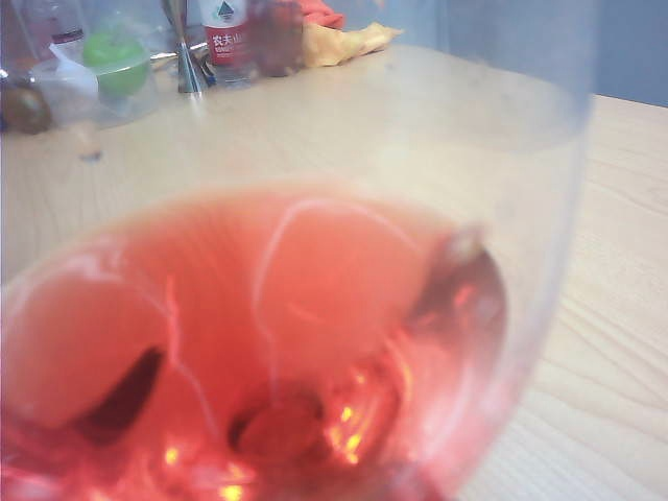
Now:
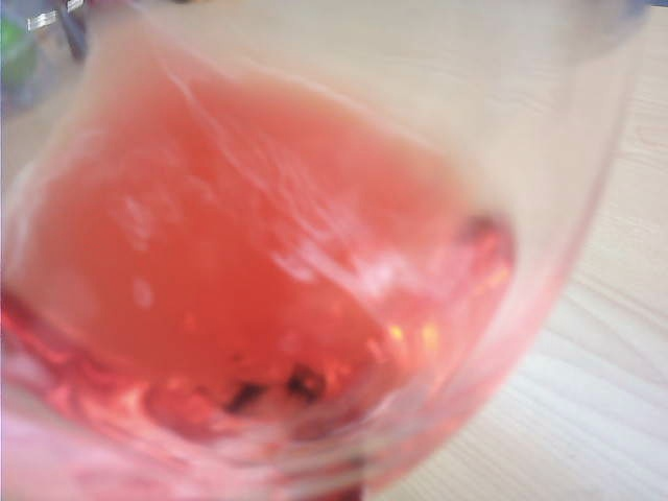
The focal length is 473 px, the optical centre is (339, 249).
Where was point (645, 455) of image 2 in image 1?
out of view
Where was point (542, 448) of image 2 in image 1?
out of view
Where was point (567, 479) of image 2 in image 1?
out of view
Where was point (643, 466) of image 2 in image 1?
out of view
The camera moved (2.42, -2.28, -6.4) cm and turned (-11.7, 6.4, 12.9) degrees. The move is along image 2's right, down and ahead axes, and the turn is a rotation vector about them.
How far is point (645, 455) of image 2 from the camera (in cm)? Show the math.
Match in image 1: out of view, so can't triangulate
Depth ≈ 20.2 cm
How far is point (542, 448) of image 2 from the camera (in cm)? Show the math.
Match in image 1: out of view, so can't triangulate
Depth ≈ 21.3 cm
